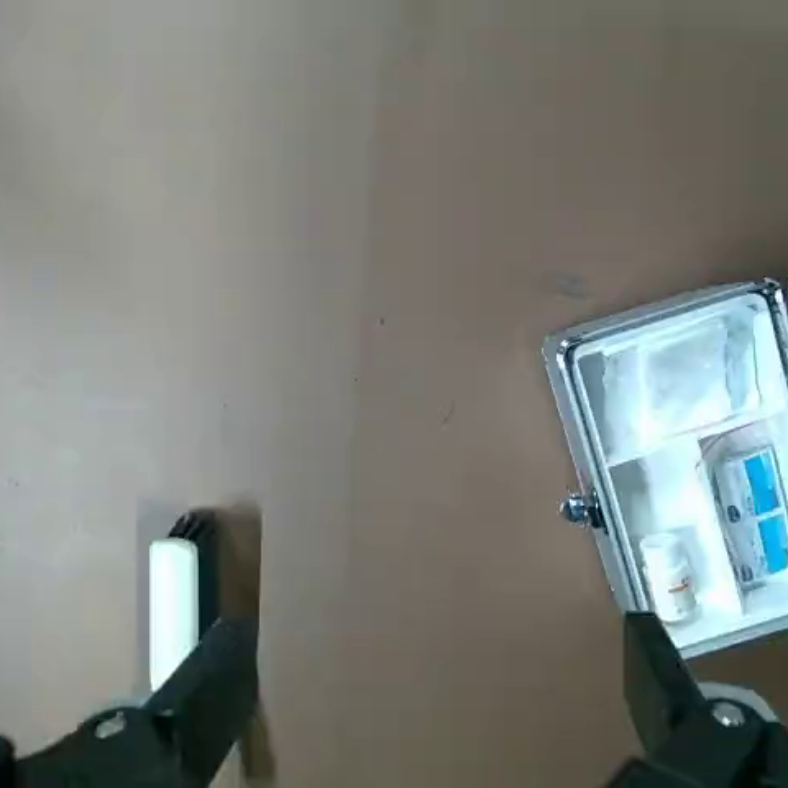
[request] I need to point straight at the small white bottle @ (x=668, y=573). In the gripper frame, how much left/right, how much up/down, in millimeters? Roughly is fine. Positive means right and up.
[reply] [146, -110]
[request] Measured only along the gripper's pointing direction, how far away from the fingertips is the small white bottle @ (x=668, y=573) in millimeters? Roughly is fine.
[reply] 299
